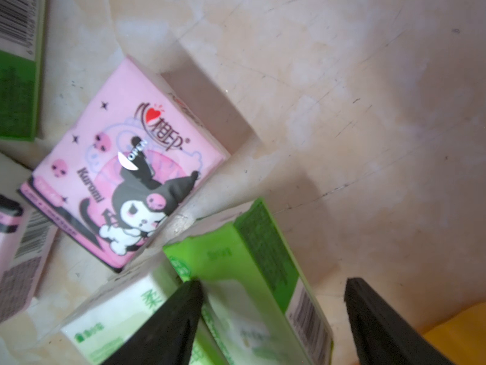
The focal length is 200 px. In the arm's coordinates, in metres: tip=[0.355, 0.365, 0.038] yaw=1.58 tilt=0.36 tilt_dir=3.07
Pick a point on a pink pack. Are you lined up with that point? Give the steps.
Pink pack: pixel (138, 152)
Where the gripper would land: (271, 297)
Gap right in the picture: about -0.056 m
Gap up in the picture: about 0.062 m
Picture right, in the arm's axes = (cos(yaw), sin(yaw)) = (cos(1.58), sin(1.58)) = (-0.009, 1.000)
Picture up, in the arm's axes = (-sin(yaw), cos(yaw)) = (-1.000, -0.009)
Move = gap right * picture right + gap up * picture up = -0.056 * (-0.009, 1.000) + 0.062 * (-1.000, -0.009) = (-0.061, -0.057) m
Target = tip + move = (0.355, 0.365) + (-0.061, -0.057) = (0.294, 0.308) m
Distance to move = sqrt((-0.061)^2 + (-0.057)^2) = 0.083 m
Lined up (within 0.02 m)? 0.083 >= 0.02, so no
